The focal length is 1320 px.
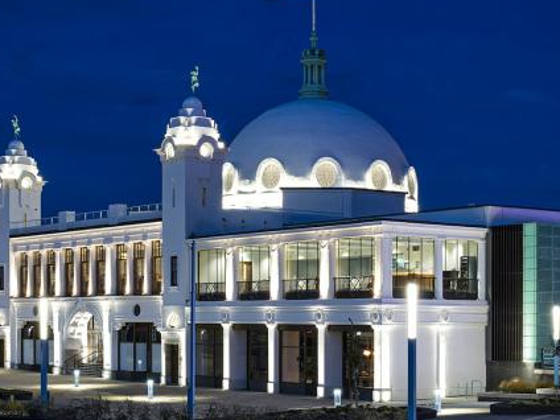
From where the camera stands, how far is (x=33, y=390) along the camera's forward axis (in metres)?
67.5

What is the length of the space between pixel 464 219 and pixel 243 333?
13715mm

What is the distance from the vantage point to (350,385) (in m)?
63.4

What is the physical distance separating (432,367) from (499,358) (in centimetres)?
419

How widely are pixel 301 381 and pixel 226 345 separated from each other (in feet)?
19.5

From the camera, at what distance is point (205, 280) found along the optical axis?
74677 mm

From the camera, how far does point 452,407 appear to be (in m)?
55.7

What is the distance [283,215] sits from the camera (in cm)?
7783

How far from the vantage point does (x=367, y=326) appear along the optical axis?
62564 millimetres

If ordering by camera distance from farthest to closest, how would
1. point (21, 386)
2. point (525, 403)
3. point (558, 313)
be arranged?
point (21, 386) → point (558, 313) → point (525, 403)

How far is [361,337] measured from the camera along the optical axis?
208 feet

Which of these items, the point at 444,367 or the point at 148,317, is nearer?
the point at 444,367

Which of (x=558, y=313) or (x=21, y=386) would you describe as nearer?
(x=558, y=313)

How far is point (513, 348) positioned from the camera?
64.3 metres

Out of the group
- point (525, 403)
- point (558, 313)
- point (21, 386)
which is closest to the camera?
point (525, 403)

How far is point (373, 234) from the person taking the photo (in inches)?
2455

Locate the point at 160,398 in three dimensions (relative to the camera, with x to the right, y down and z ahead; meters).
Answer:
(-5.71, 9.00, 62.85)

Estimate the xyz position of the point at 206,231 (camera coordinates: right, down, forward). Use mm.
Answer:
(-4183, 1244, 75124)

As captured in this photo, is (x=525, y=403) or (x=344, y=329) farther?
(x=344, y=329)

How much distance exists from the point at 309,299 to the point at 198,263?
1103 cm

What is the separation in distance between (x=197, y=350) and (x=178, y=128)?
1280cm

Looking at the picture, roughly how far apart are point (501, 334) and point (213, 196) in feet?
64.4

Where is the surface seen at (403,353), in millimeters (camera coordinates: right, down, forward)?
(5763, 6690, 61587)
